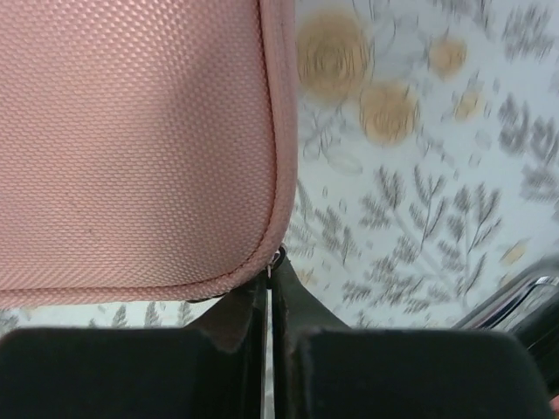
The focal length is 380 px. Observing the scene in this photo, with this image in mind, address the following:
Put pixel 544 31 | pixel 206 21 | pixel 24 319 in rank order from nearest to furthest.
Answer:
pixel 206 21 < pixel 544 31 < pixel 24 319

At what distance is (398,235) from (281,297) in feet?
0.452

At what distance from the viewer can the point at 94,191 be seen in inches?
3.82

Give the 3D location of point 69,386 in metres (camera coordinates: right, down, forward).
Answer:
(-0.017, 0.015, 0.030)

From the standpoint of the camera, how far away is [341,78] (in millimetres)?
183

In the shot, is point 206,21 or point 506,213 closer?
point 206,21

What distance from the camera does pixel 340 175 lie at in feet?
0.657

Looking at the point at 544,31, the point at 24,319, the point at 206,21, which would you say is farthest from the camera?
the point at 24,319

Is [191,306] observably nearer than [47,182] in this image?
No

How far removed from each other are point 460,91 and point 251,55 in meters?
0.140

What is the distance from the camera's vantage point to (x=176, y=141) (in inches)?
3.70

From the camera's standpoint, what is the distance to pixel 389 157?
199mm

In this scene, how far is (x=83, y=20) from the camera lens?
0.086 m

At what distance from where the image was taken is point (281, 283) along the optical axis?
4.21 inches

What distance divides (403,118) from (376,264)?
3.31 inches

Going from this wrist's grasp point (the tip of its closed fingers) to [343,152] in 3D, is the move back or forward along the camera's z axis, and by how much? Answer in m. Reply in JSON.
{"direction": "forward", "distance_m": 0.047}

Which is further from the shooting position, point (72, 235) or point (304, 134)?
point (304, 134)

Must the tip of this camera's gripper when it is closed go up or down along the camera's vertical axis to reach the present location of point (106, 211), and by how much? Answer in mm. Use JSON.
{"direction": "up", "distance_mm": 19}

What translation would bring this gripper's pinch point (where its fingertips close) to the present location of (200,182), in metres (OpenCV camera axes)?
(-0.016, -0.027, -0.052)

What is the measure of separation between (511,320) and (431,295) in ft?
0.198

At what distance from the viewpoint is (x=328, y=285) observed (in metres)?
0.224

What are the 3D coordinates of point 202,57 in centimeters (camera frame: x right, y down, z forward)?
(-1.8, -3.6, 8.9)

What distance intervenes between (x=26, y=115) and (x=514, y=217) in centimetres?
23.8

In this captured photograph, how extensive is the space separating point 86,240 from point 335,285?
0.507ft

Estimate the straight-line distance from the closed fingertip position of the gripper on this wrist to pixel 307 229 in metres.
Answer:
0.064

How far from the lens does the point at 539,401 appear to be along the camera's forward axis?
0.099ft

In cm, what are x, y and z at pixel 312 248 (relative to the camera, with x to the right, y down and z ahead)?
(1.8, 2.2, 21.4)
